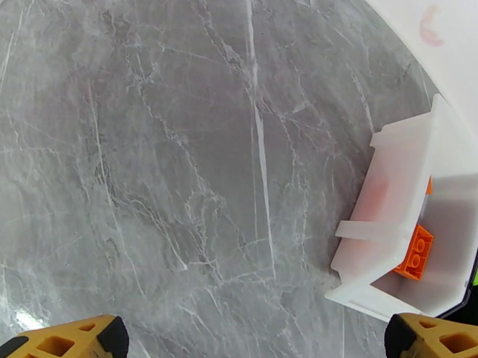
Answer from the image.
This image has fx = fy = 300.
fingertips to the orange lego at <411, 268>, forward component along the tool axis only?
139 mm
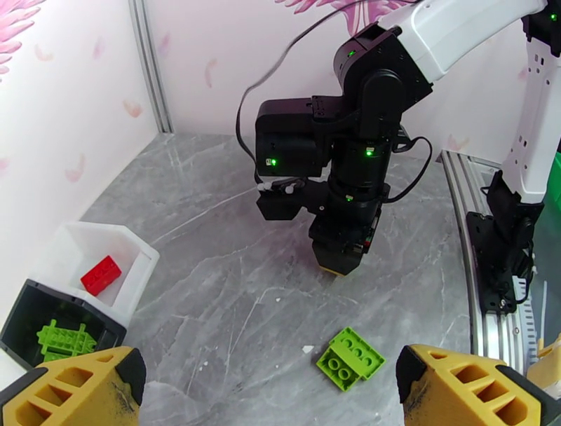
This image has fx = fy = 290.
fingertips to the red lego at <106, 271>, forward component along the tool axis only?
247 mm
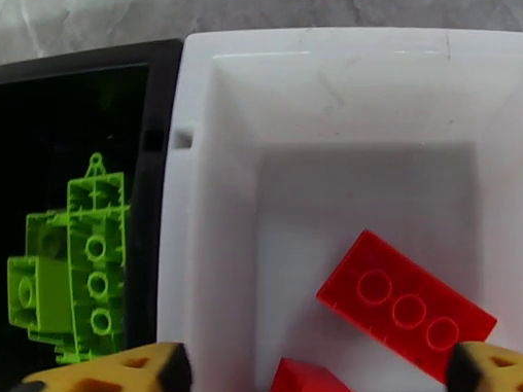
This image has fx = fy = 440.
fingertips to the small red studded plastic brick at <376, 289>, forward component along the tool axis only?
54 mm
